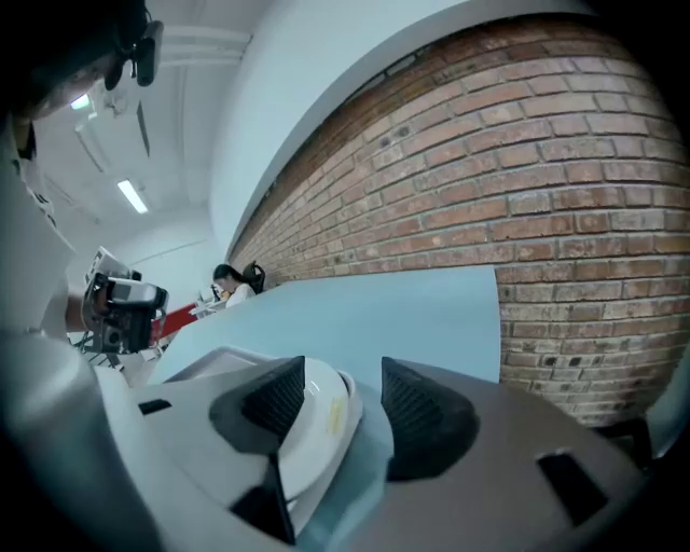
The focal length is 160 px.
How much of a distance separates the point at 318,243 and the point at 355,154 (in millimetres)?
461

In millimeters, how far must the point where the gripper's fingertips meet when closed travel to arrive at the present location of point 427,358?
131

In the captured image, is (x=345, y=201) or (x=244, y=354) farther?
(x=345, y=201)

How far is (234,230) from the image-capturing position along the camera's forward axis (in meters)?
1.575

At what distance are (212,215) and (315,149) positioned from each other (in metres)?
3.287

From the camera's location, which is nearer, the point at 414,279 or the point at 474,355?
the point at 474,355

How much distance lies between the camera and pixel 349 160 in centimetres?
54.8

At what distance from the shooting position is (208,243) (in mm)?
3150

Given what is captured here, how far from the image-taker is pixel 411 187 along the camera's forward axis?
442mm

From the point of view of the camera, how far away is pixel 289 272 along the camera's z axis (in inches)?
47.94

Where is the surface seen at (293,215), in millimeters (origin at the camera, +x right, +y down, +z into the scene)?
(-309, -388, 929)

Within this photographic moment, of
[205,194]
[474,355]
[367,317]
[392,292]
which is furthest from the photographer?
[205,194]

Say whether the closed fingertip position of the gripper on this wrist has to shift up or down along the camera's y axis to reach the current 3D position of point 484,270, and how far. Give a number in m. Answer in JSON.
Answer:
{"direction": "up", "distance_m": 0.076}

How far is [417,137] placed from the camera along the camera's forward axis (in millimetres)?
366

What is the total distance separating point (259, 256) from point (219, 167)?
4.140ft

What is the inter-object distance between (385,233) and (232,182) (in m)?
1.535

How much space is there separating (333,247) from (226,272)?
964 millimetres

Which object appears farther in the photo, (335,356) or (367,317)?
(367,317)

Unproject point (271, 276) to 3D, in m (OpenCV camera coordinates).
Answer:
(-0.740, -0.025, 1.559)

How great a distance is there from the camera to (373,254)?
628mm

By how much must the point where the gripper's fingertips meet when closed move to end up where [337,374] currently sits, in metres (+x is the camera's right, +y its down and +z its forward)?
(0.000, 0.040, 0.039)

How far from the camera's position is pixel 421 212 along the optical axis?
0.453m

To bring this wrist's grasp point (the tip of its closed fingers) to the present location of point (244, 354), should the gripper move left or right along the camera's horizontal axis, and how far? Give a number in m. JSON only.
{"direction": "left", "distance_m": 0.162}

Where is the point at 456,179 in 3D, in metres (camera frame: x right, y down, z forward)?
(0.301, -0.268, 0.349)

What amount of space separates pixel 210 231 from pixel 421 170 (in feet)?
14.604

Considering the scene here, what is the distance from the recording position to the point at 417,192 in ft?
1.430

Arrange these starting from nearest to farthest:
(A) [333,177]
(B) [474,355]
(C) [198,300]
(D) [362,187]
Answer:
(B) [474,355] → (D) [362,187] → (A) [333,177] → (C) [198,300]
